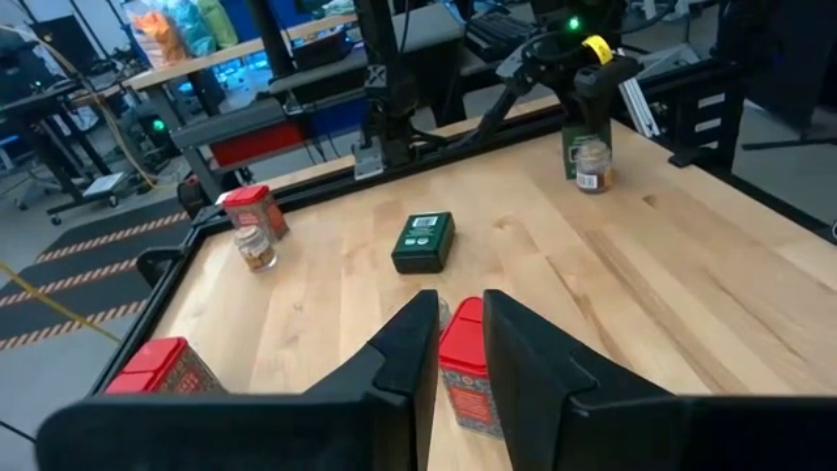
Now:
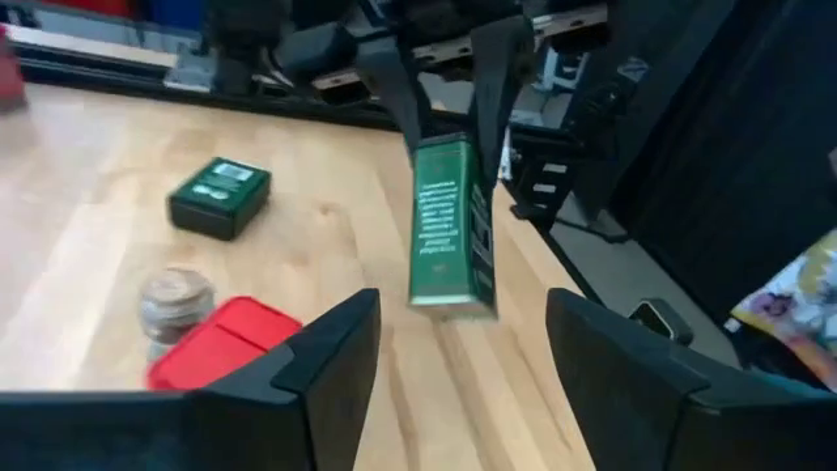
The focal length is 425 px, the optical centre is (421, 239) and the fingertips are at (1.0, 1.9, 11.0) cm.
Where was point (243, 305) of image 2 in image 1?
[471, 302]
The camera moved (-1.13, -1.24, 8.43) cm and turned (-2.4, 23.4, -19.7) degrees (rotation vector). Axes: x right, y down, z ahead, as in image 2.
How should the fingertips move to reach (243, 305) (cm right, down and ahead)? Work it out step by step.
Same point in image 1: (471, 302)
Lens distortion: small
Without the rotation = (471, 302) rotated by (2.4, -23.4, 19.7) degrees = (275, 269)
Shift in y = 269 - 305 = -36 px
Pixels from centre = 269 - 239 = 30 px
Depth = (focal length · move down - pixels from centre · move ahead) / shift = (425 · (-1.24) - 30 · 8.43) / (-36) = (-527 - 252.9) / (-36) = -779.9 / (-36) = 21.7 cm
Right of the camera = (x - centre x) · depth / focal length = (243 - 421) · 21.7 / 425 = -9.1 cm
Down from the camera = (y - centre y) · depth / focal length = (305 - 239) · 21.7 / 425 = 3.4 cm
From the fingertips = (right, down, depth) - fingertips = (-9.1, 3.4, 21.7) - (1.0, 1.9, 11.0) = (-10.1, 1.5, 10.7) cm
Would the fingertips close on that exact spot? no
